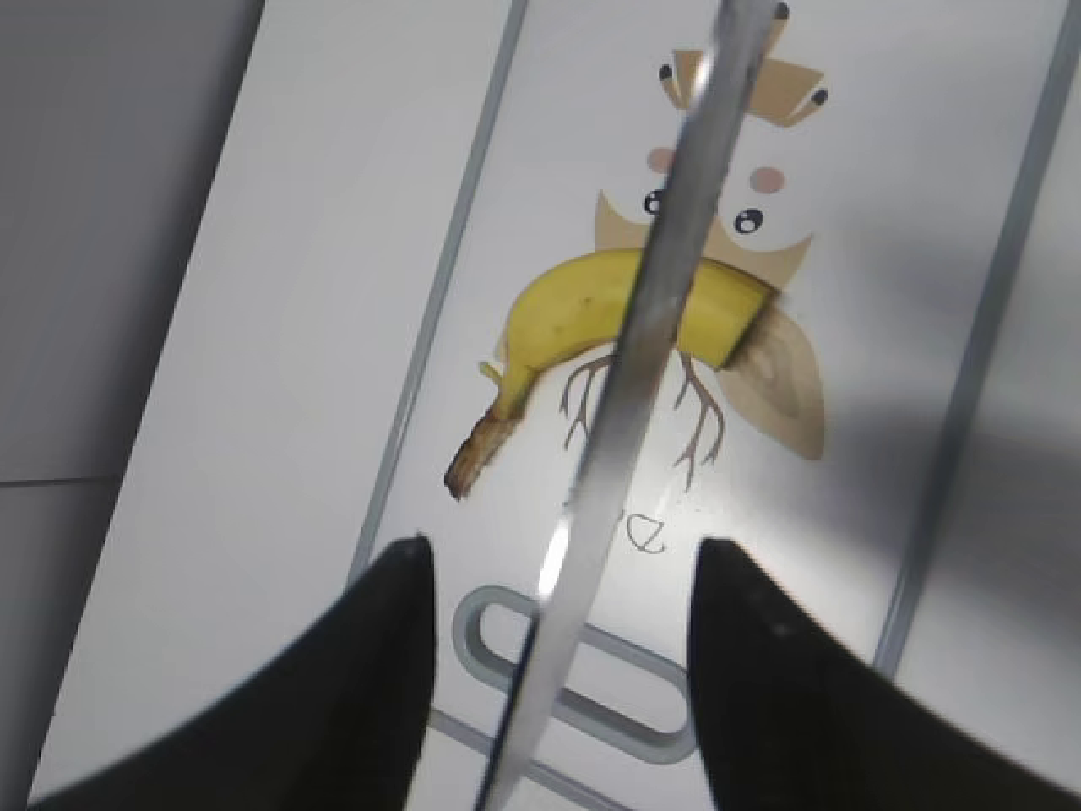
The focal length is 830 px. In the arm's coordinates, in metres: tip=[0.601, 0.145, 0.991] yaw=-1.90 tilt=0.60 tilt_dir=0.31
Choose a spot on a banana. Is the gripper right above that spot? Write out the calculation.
Banana: at (568, 311)
Where the gripper would land: (765, 522)
Gap right in the image: about -0.071 m
Gap up in the image: about 0.082 m
Image right, in the arm's axes = (cos(yaw), sin(yaw)) = (cos(-1.90), sin(-1.90)) = (-0.323, -0.946)
Image up, in the arm's axes = (-sin(yaw), cos(yaw)) = (0.946, -0.323)
Move = gap right * image right + gap up * image up = -0.071 * (-0.323, -0.946) + 0.082 * (0.946, -0.323) = (0.101, 0.041) m
New position = tip + move = (0.601, 0.145) + (0.101, 0.041) = (0.702, 0.186) m
Distance to move = sqrt(0.101^2 + 0.041^2) = 0.109 m
Lined up (within 0.02 m)? 0.109 >= 0.02, so no
